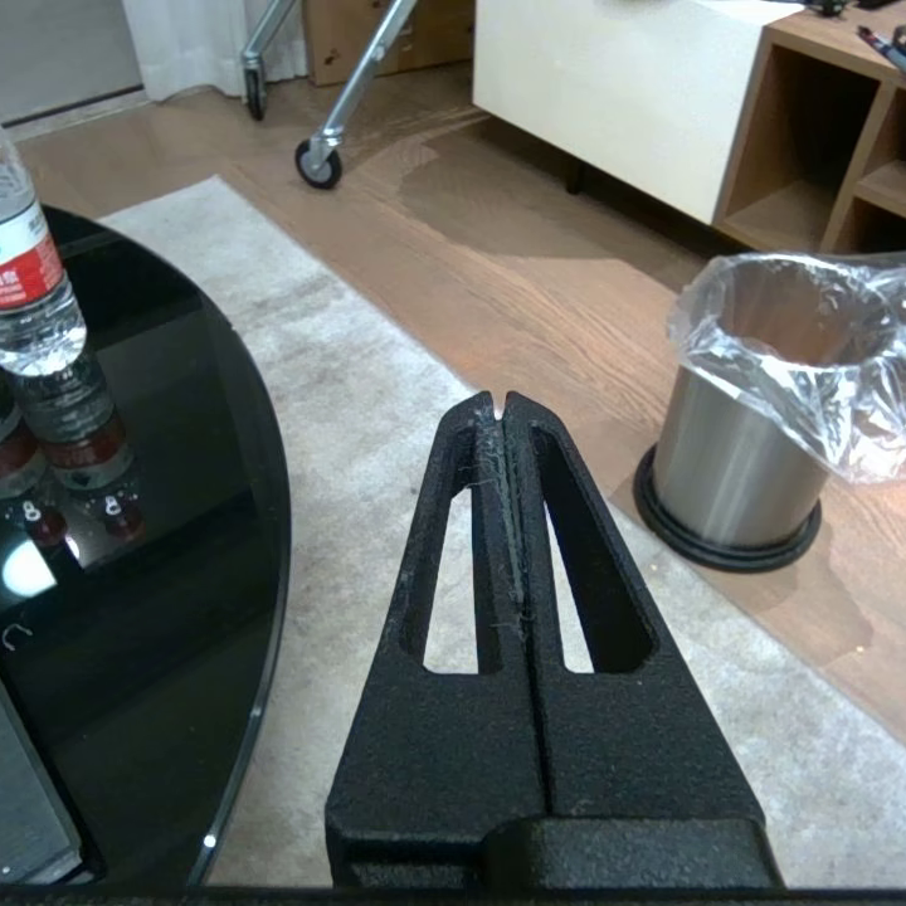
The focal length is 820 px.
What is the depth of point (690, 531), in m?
1.016
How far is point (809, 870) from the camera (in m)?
0.766
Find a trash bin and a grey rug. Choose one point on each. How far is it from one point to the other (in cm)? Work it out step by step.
Trash bin: pixel (833, 381), depth ~ 77.4 cm
Grey rug: pixel (872, 826), depth ~ 79.4 cm
Offset in the image plane ~ 43.5 cm
Depth offset = 79.4 - 77.4 = 2.0 cm
Straight-line distance = sqrt(offset in the image plane**2 + depth offset**2) = sqrt(43.5**2 + 2.0**2) = 43.5 cm
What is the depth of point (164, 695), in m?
0.374
